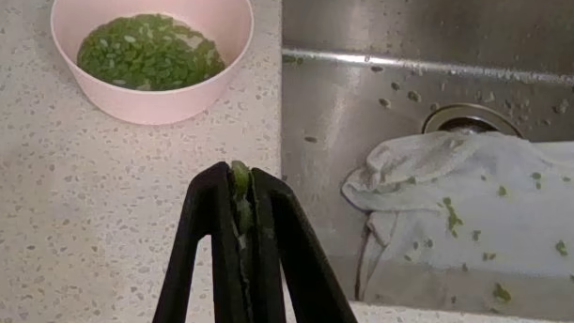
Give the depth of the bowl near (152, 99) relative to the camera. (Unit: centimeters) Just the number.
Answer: 32.0
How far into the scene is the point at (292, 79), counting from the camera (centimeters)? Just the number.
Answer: 66.3
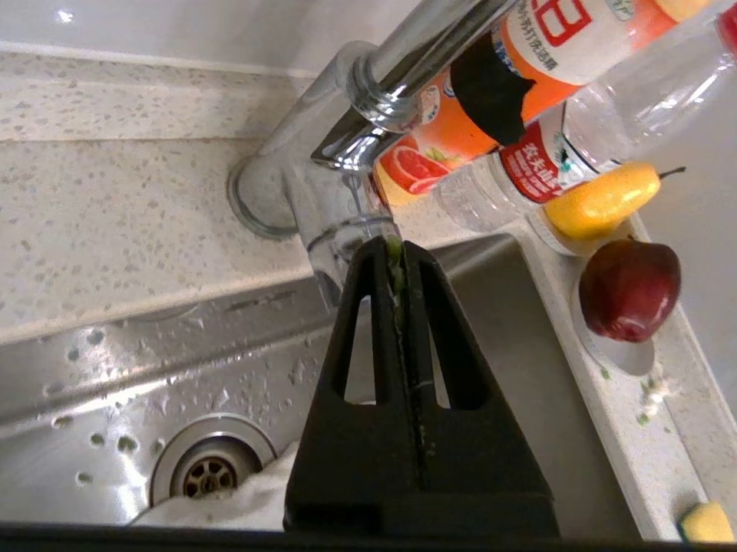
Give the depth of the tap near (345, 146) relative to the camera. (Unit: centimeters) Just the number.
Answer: 20.4
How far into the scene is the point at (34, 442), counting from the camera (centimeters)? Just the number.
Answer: 33.8
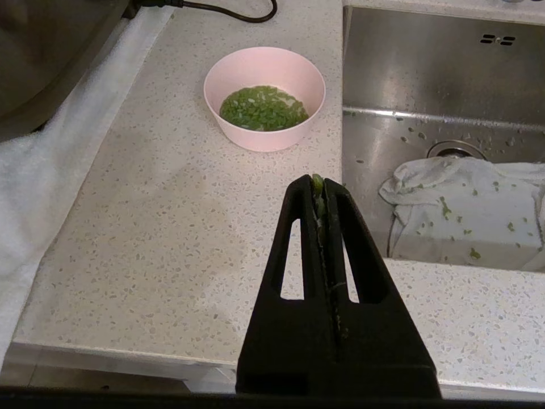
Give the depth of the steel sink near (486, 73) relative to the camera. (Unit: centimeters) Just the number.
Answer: 56.2
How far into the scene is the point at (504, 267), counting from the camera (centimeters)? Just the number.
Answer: 50.1
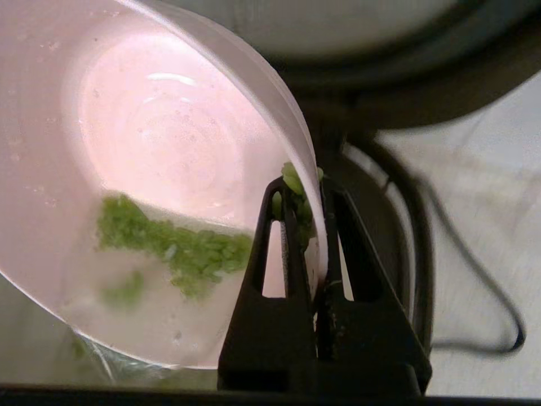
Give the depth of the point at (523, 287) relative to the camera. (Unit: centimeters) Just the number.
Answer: 36.1
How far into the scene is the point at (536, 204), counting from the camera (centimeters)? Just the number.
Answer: 37.5
